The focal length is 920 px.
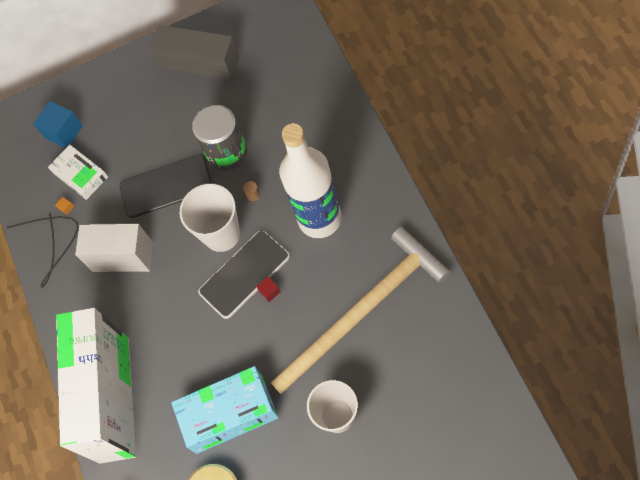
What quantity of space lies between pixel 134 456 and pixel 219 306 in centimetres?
27.5

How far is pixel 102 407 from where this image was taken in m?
1.349

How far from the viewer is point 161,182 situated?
5.380 ft

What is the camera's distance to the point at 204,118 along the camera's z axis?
1.559 m

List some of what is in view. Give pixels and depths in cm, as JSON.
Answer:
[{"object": "cylinder", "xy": [251, 191], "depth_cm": 158.5}, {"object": "bottle", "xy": [309, 185], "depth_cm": 139.1}]

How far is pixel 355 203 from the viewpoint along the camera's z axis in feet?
5.199

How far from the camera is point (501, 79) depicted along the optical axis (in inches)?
95.19

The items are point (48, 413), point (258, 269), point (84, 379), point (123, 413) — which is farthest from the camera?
point (48, 413)

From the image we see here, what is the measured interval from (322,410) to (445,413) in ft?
0.628

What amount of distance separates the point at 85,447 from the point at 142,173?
1.703ft

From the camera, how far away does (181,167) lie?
1.646 metres

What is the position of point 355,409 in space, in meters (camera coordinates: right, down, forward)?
(0.053, 0.252, 1.374)

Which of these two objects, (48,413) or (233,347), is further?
(48,413)

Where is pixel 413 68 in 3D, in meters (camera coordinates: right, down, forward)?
(0.249, -0.458, 2.465)

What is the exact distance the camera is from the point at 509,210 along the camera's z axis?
227.6cm

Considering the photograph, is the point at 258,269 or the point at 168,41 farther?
the point at 168,41

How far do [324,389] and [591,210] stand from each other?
110.5 centimetres

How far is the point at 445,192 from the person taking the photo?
2317 millimetres
